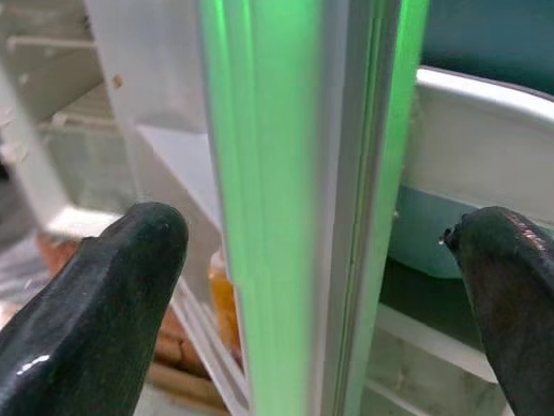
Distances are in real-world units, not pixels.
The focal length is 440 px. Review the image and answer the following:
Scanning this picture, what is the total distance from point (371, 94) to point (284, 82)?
0.052 m

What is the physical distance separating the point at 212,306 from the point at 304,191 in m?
0.373

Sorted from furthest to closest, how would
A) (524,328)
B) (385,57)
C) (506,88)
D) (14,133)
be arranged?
(14,133) > (506,88) > (385,57) > (524,328)

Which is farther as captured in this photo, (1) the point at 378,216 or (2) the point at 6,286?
(2) the point at 6,286

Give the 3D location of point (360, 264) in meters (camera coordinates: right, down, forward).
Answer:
(0.066, 0.044, 0.335)

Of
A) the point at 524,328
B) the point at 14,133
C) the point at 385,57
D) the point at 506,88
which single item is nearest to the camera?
the point at 524,328

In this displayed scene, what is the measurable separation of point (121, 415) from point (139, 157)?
0.586 metres

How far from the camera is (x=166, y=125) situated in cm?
54.4

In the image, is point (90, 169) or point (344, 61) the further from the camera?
point (90, 169)

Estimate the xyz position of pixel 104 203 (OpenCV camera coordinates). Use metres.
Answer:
(-0.416, -0.011, 1.045)

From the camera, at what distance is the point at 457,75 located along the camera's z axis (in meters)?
0.363

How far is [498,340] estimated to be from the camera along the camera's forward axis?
81 mm

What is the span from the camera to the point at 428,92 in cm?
37.3

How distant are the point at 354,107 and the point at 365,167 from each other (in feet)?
0.138

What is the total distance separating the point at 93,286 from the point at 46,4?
104.8cm

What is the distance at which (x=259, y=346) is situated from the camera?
1.302ft

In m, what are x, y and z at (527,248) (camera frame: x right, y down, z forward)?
(0.045, 0.007, 0.074)

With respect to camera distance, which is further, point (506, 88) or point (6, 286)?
point (6, 286)

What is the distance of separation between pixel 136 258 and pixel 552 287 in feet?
0.229

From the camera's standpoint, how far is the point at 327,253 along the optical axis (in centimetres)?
34.6

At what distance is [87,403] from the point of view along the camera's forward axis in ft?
0.202

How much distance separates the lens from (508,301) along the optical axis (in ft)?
0.255

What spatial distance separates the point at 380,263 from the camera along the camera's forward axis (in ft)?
1.103
